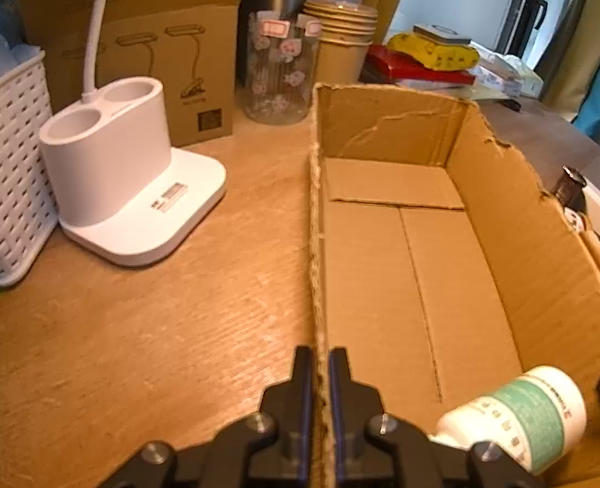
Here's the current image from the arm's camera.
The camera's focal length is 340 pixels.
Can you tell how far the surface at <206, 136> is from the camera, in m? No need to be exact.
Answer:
It's roughly 0.27 m from the lens.
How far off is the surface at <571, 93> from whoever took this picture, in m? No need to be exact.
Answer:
Roughly 0.79 m from the viewpoint.
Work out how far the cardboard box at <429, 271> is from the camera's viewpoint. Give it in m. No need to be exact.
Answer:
Maybe 0.19 m.
